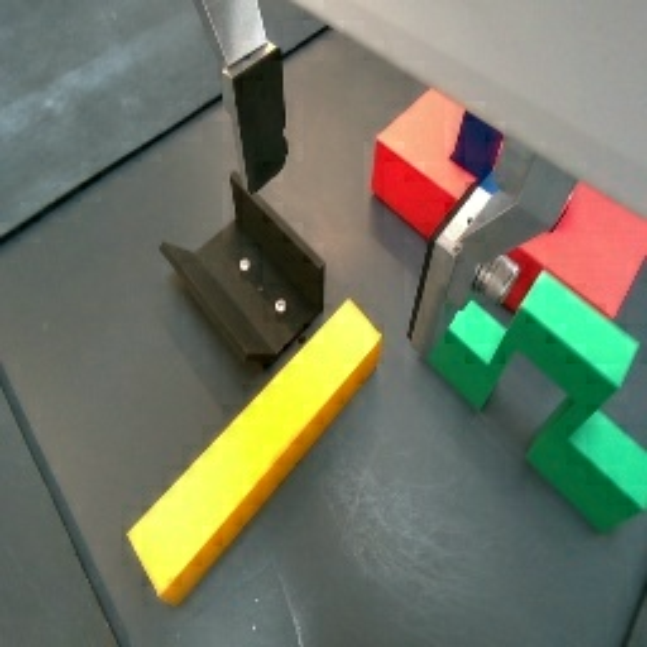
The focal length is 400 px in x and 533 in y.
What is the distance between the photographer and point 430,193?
36.6cm

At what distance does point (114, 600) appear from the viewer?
259 millimetres

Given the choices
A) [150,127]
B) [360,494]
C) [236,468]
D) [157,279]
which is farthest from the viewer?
[150,127]

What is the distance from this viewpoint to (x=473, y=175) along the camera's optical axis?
0.360m

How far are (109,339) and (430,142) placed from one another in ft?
1.077

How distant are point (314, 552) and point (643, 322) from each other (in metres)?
0.335

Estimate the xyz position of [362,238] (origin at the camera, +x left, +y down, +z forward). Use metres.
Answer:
(-0.047, -0.064, 0.399)

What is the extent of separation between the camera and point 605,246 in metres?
0.322

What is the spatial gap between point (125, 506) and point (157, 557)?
66 mm

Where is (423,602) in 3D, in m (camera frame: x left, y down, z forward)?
(-0.071, 0.139, 0.259)

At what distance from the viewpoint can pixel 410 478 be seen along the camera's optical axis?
295 mm

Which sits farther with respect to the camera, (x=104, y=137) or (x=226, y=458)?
(x=104, y=137)

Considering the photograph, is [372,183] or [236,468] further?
[372,183]

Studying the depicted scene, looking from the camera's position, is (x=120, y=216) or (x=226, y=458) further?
(x=120, y=216)

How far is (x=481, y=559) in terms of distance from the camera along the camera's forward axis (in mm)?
271

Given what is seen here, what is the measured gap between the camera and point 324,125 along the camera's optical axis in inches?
18.90

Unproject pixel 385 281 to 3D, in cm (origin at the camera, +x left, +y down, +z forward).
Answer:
(-6.6, -3.0, 37.6)

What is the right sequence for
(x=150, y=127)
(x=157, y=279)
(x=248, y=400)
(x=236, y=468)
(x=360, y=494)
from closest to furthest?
1. (x=236, y=468)
2. (x=360, y=494)
3. (x=248, y=400)
4. (x=157, y=279)
5. (x=150, y=127)

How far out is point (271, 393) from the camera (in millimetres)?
284

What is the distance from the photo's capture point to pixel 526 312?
0.785ft

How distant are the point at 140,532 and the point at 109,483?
0.067 meters

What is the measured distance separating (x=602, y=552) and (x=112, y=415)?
372 mm

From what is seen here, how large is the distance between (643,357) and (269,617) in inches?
13.78
